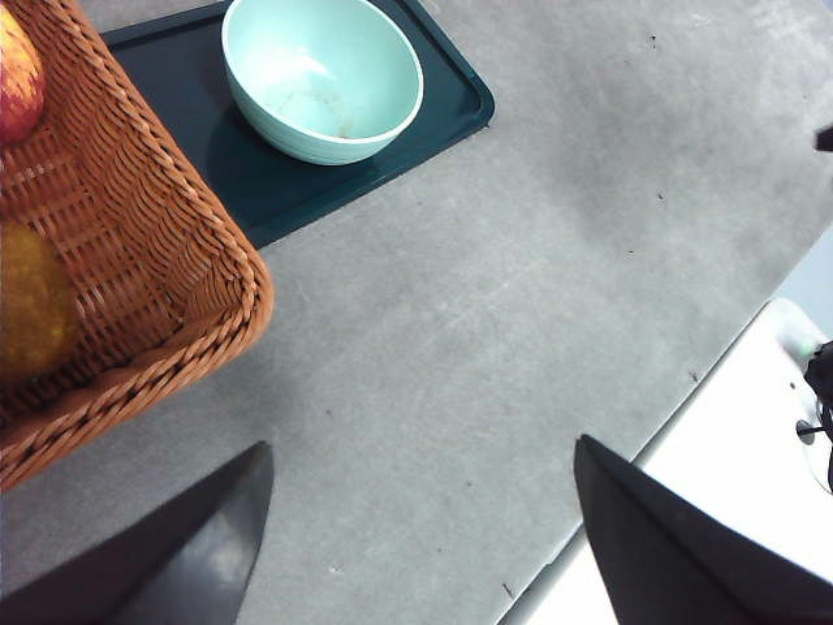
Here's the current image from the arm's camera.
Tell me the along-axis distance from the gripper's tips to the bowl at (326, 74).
~34.0 centimeters

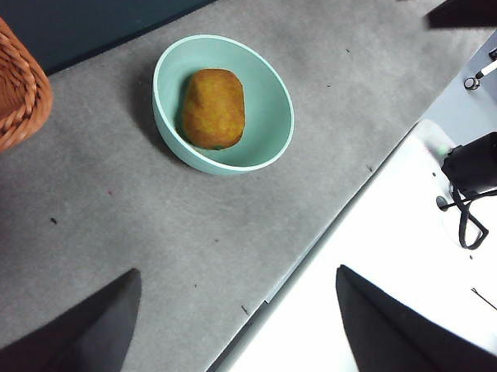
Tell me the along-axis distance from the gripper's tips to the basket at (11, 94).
~13.2 centimeters

